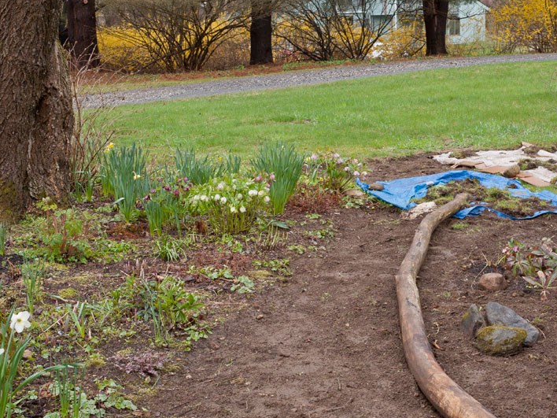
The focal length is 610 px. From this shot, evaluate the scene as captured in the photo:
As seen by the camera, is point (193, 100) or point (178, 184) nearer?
point (178, 184)

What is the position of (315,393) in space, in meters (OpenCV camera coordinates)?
(0.18, 0.89, 2.96)

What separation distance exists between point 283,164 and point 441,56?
19.6m

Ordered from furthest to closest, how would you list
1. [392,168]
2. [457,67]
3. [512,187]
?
[457,67] > [392,168] > [512,187]

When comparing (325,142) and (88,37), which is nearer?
(325,142)

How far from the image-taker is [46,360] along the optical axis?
3078mm

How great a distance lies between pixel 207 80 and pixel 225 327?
54.0 ft

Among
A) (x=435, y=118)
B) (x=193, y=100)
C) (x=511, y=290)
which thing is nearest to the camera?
(x=511, y=290)

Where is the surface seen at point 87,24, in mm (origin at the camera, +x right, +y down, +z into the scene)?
(-6279, -6059, 20357)

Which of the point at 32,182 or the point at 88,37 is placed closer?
the point at 32,182

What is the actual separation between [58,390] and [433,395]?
1.67m

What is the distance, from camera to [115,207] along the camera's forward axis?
18.2 ft

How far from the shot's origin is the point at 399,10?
2428cm

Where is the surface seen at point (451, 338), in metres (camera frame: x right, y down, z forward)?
(0.97, 0.73, 3.41)

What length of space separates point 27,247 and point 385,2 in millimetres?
21279

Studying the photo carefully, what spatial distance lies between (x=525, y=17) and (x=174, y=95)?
53.0ft

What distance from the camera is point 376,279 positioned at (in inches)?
171

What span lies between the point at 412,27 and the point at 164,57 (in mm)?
10871

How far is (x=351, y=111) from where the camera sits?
12042 millimetres

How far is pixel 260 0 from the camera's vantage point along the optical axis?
2067 centimetres

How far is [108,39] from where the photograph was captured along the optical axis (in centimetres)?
2319

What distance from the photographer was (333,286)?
13.9ft

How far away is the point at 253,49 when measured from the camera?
22.6m
